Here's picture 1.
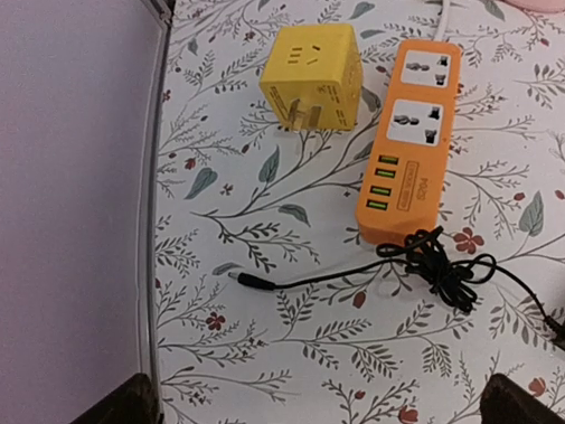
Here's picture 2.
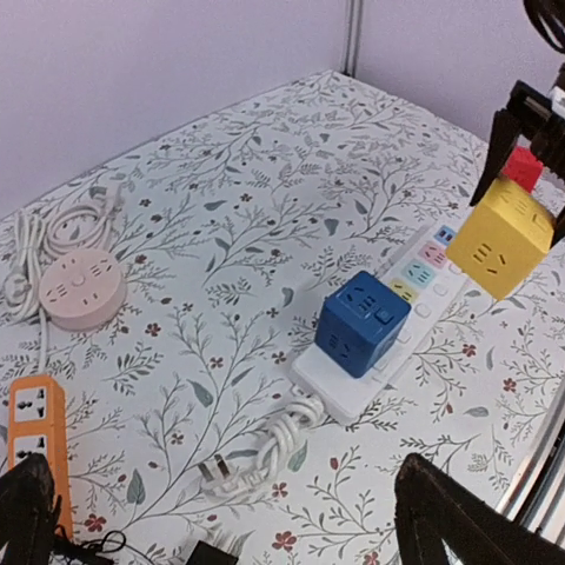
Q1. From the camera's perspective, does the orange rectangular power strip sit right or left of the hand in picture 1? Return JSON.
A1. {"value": "right"}

